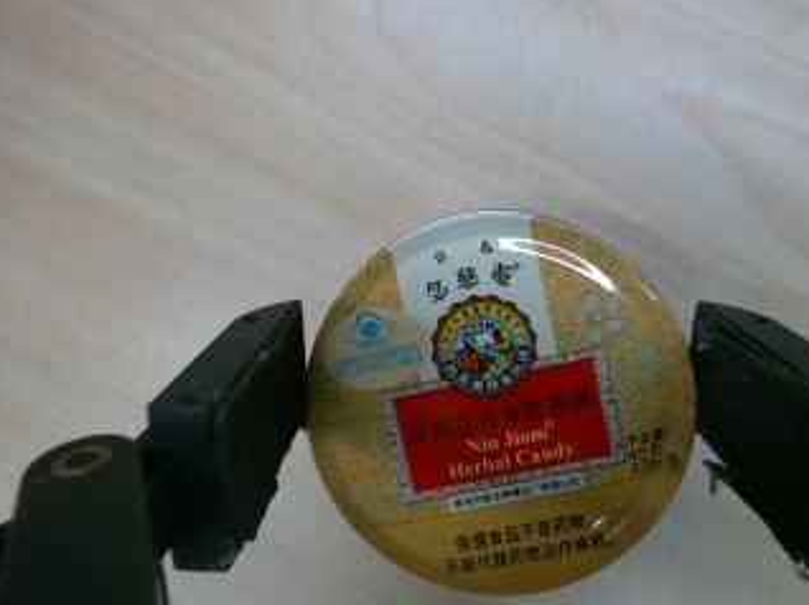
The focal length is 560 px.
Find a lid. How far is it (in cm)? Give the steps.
Position in the image: (502, 385)
Edge pixels: (311, 402), (693, 402)
Span in the image = 693 - 311 = 382 px
True span ≈ 5.8 cm
Depth = focal length * true span / span in the image = 560 * 5.8 / 382 = 8.5 cm
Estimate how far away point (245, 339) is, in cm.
7.9
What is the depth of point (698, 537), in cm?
11.9
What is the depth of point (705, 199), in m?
0.115
